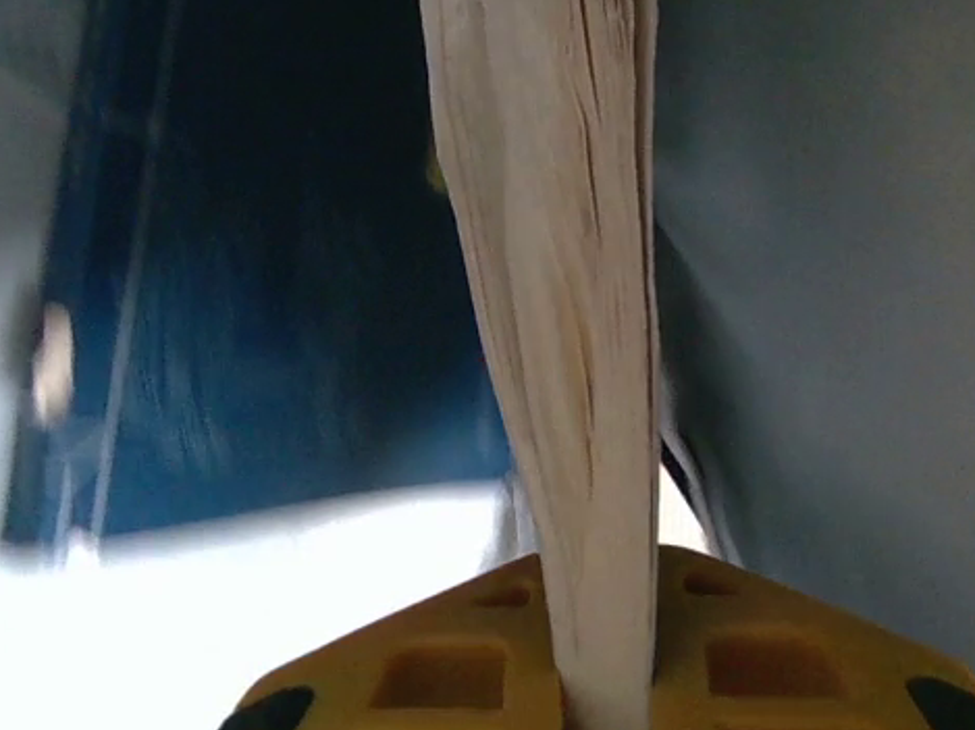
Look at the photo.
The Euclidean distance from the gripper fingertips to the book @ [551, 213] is 49mm.
